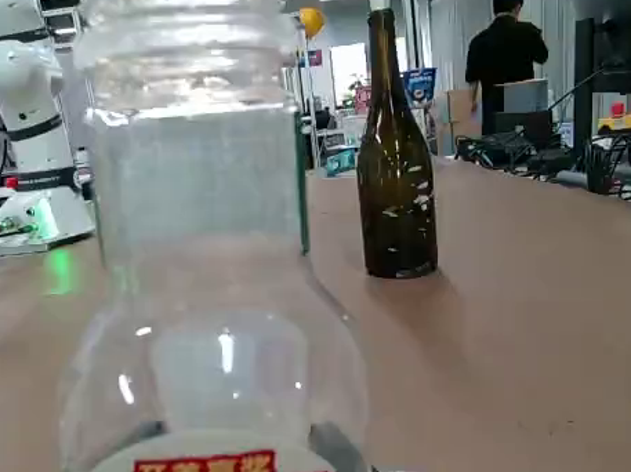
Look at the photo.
Q1. Of the surface at [296, 196] and the surface at [153, 469], which one is farther from the camera?
A1. the surface at [296, 196]

Q2. Of the surface at [271, 195] and the surface at [406, 240], which one is farther from the camera?
A2. the surface at [406, 240]

Q3. Of the surface at [624, 14] and the surface at [558, 436], which one is farther from the camera?
A3. the surface at [624, 14]

Q4. how far away is the surface at [289, 451] from the camera in this shot
Round it.
A4. 4 inches

Q5. How far is it from the surface at [296, 196] over to the surface at [289, 451]? Round it.
A5. 2 inches

Q6. The surface at [153, 469] and the surface at [624, 14]: distance? Round it.
A6. 58 inches

